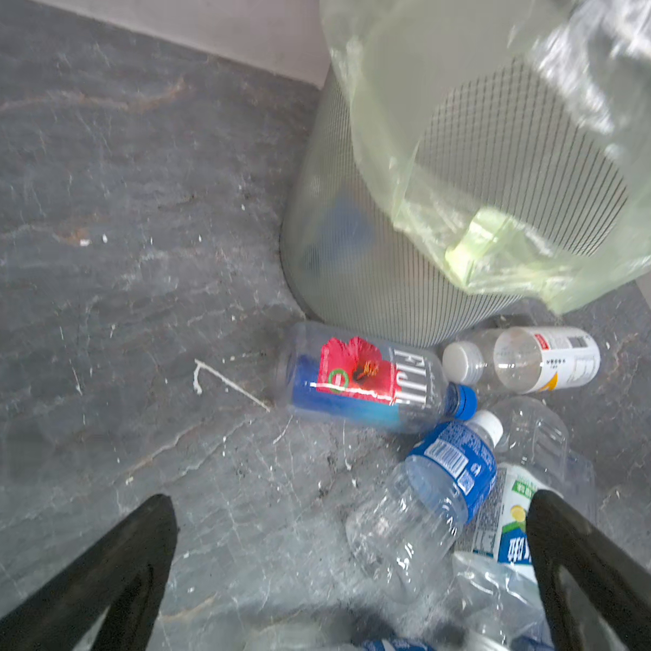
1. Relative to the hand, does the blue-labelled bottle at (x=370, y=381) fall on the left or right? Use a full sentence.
Horizontally, the blue-labelled bottle at (x=370, y=381) is offset from the gripper to the right.
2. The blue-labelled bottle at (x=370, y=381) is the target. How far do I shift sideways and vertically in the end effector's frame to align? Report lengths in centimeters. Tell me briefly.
The gripper should go 1 cm right and 8 cm down.
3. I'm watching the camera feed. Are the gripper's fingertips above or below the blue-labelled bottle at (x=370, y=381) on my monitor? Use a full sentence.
In the image, the gripper's fingertips are below the blue-labelled bottle at (x=370, y=381).
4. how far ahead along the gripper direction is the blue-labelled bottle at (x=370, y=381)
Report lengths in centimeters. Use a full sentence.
The gripper's remaining advance to be level with the blue-labelled bottle at (x=370, y=381) is 16 cm.
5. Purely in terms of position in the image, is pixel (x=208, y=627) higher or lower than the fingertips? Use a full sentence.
In the image, pixel (x=208, y=627) appears lower than the fingertips.
